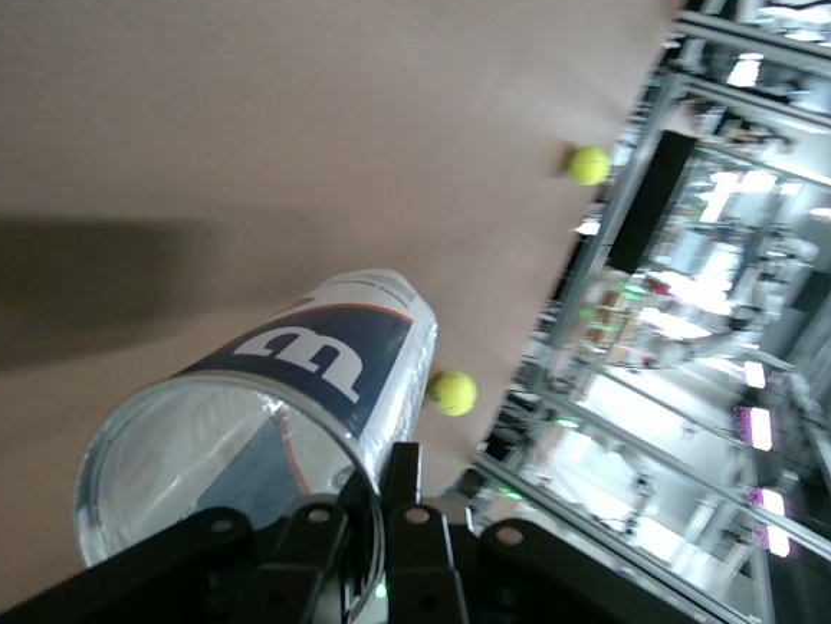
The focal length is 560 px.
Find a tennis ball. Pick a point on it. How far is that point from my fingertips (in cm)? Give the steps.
Where the fingertips would meet: at (387, 495), depth ≈ 16.4 cm
Tennis ball: at (452, 390), depth ≈ 86.2 cm
Ahead = object depth - fingertip depth = 86.2 - 16.4 = 69.8 cm
Right of the fingertips ≈ 5.6 cm
Down from the fingertips ≈ 10.0 cm
Straight-line distance = √(ahead² + right² + down²) = √(69.8² + 5.6² + 10.0²) = 70.7 cm
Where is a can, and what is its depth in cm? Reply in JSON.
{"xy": [301, 404], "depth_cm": 12.7}
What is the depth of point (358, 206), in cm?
46.5
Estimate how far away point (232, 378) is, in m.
0.131
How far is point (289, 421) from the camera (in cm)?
19.6
